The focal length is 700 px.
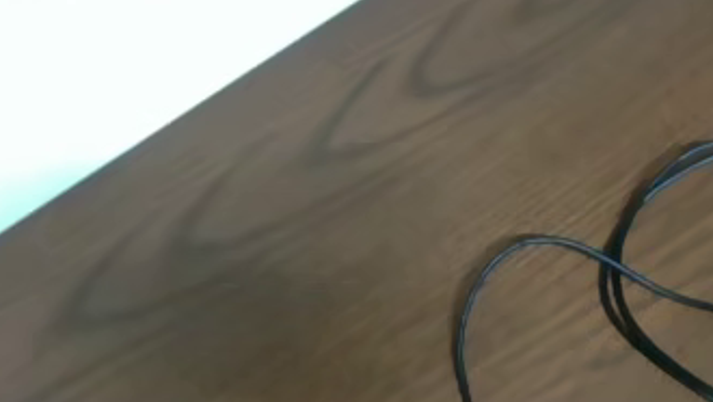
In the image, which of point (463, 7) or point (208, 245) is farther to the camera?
point (463, 7)

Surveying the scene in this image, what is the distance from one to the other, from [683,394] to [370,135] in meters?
0.273

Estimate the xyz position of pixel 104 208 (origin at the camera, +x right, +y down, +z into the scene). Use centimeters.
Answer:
(-17.7, 0.7, 53.0)

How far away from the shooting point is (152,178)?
535 mm

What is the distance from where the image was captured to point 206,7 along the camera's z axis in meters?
0.513

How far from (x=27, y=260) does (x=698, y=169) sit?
46.5 cm

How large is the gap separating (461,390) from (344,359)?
2.95 inches

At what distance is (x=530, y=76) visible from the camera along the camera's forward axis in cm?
50.9

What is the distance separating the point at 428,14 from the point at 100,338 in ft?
1.102

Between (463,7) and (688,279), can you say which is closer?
(688,279)

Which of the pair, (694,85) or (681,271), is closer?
(681,271)

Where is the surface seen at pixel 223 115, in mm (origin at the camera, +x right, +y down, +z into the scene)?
(-97, -63, 551)

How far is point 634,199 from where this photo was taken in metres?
0.441

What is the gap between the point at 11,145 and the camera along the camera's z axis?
0.499m

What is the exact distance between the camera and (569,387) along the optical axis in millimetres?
389

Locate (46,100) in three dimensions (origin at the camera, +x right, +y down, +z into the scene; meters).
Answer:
(-0.199, -0.064, 0.492)

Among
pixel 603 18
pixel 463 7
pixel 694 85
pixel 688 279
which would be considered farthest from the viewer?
pixel 463 7

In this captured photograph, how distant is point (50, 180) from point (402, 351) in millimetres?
287

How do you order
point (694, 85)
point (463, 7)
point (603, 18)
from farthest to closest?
point (463, 7)
point (603, 18)
point (694, 85)

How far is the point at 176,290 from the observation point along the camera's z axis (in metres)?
0.482

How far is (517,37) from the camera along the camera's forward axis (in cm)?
53.0

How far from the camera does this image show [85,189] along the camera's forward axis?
54.4 cm

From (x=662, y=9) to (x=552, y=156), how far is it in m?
0.156
